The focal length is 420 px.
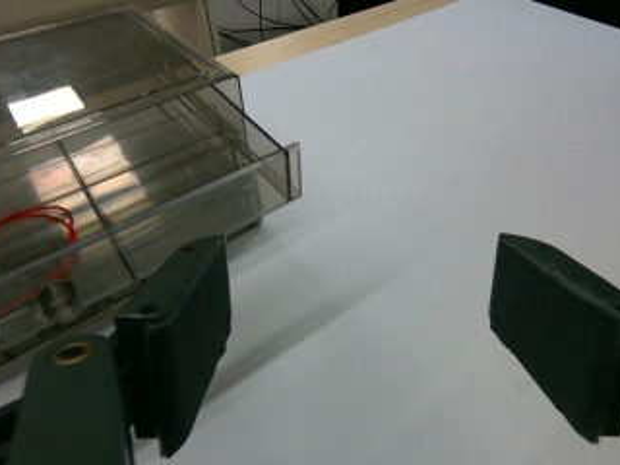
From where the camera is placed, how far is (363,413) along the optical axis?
0.641 ft

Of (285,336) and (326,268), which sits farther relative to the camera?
(326,268)

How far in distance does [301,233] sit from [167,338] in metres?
0.21

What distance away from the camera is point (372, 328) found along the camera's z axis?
226mm

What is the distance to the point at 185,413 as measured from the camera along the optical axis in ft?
0.24

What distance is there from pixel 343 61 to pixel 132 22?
0.769ft

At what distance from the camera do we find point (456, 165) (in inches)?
12.51

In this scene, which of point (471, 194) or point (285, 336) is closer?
point (285, 336)

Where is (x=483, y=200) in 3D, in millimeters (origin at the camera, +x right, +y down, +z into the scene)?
(122, -23, 291)

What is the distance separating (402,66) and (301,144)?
0.17 meters

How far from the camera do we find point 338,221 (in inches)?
11.05

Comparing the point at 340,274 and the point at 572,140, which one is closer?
the point at 340,274

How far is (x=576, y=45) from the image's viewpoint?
1.516 ft

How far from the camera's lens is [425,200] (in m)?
0.29

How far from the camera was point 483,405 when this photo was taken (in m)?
0.20

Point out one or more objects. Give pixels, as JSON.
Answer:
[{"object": "box", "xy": [82, 183]}, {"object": "red cord", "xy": [2, 221]}]

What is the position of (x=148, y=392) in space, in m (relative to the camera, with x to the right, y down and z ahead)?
(-0.026, 0.026, 0.070)
